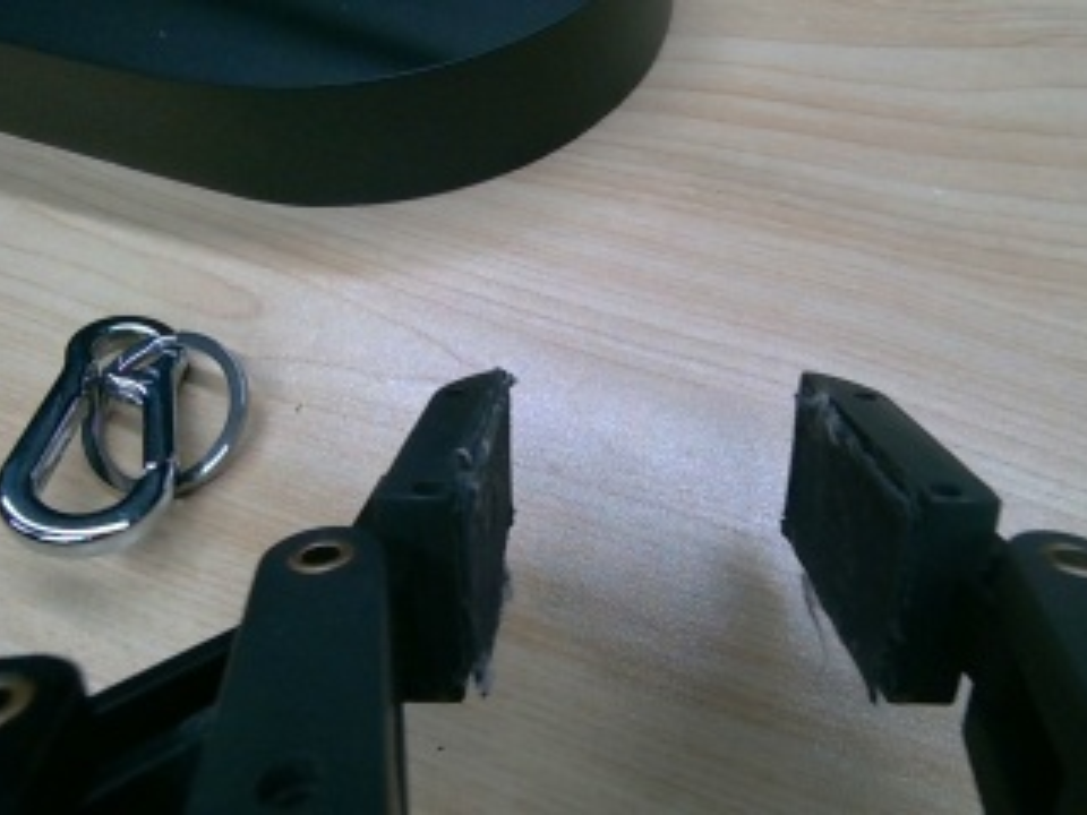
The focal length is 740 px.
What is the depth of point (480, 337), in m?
0.139
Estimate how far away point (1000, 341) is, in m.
0.138
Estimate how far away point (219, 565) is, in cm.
11.9
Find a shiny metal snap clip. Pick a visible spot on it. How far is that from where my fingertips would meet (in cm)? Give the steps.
Where the fingertips would meet: pixel (651, 450), depth ~ 11.2 cm
Shiny metal snap clip: pixel (127, 354), depth ~ 13.0 cm
Ahead = object depth - fingertip depth = 13.0 - 11.2 = 1.8 cm
Right of the fingertips ~ -9.1 cm
Down from the fingertips ~ -1.6 cm
Total distance = sqrt(ahead**2 + right**2 + down**2) = sqrt(1.8**2 + (-9.1)**2 + (-1.6)**2) = 9.4 cm
